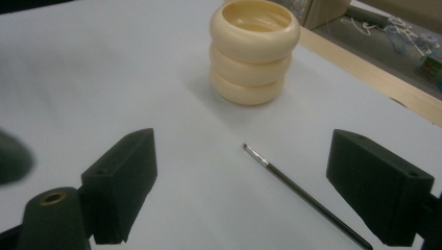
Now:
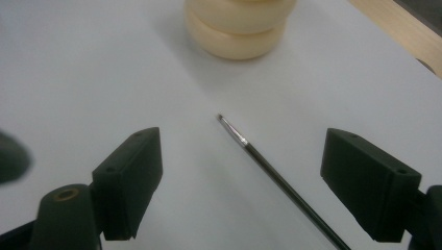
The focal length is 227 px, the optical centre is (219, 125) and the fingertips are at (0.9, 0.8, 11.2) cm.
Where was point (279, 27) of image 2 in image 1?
[280, 80]
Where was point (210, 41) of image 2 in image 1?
[230, 92]
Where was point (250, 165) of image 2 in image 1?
[273, 180]
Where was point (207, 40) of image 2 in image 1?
[229, 91]
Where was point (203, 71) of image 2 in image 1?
[226, 114]
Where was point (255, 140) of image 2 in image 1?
[274, 160]
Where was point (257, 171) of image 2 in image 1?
[279, 183]
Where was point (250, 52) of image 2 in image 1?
[261, 98]
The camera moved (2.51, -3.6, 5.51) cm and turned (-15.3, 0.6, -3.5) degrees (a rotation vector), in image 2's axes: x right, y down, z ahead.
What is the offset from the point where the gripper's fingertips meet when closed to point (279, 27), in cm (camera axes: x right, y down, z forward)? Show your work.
Same point in image 1: (280, 80)
Lens distortion: small
With the camera's turn undone = (280, 80) rotated by (15.3, -0.6, 3.5) degrees = (288, 16)
Disparity in y = 16 - 27 = -11 px
Pixels from centre = 16 - 125 = -109 px
Depth = (focal length × move down - pixels from centre × move ahead) / disparity = (227 × (-3.6) - (-109) × 5.51) / (-11) = (-817.2 - (-600.59)) / (-11) = -216.61 / (-11) = 19.7 cm
Right of the camera = (x - centre x) × depth / focal length = (279 - 219) × 19.7 / 227 = 5.2 cm
Down from the camera = (y - centre y) × depth / focal length = (27 - 125) × 19.7 / 227 = -8.5 cm
From the fingertips = (right, down, depth) - fingertips = (5.2, -8.5, 19.7) - (0.9, 0.8, 11.2) = (4.3, -9.3, 8.5) cm
Would the fingertips close on that exact spot? no
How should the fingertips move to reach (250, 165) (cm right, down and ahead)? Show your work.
Same point in image 1: (273, 180)
Lens distortion: small
With the camera's turn undone = (273, 180) rotated by (15.3, -0.6, 3.5) degrees = (267, 121)
Disparity in y = 121 - 165 = -44 px
Pixels from centre = 121 - 125 = -4 px
Depth = (focal length × move down - pixels from centre × move ahead) / disparity = (227 × (-3.6) - (-4) × 5.51) / (-44) = (-817.2 - (-22.04)) / (-44) = -795.16 / (-44) = 18.1 cm
Right of the camera = (x - centre x) × depth / focal length = (250 - 219) × 18.1 / 227 = 2.5 cm
Down from the camera = (y - centre y) × depth / focal length = (165 - 125) × 18.1 / 227 = 3.2 cm
From the fingertips = (right, down, depth) - fingertips = (2.5, 3.2, 18.1) - (0.9, 0.8, 11.2) = (1.6, 2.4, 6.9) cm
Would the fingertips close on that exact spot? no
